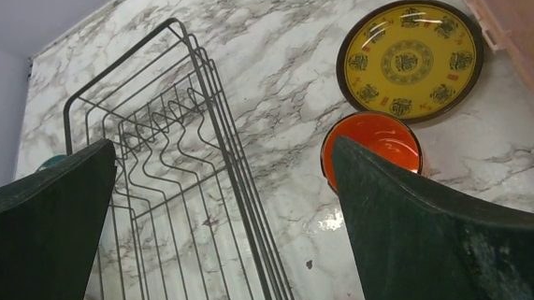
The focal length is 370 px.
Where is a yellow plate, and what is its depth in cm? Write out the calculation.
Position in the image: (410, 59)
Opposite edges: (343, 42), (478, 75)
Size in the image = sqrt((478 - 343)**2 + (75 - 42)**2) = 139 px
True size ~ 14.9 cm
Distance from the camera = focal length * true size / size in the image = 370 * 14.9 / 139 = 39.7 cm
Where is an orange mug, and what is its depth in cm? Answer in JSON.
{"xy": [377, 131], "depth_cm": 34.3}
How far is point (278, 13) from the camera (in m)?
0.548
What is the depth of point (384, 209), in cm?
9.4
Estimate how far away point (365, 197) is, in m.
0.109
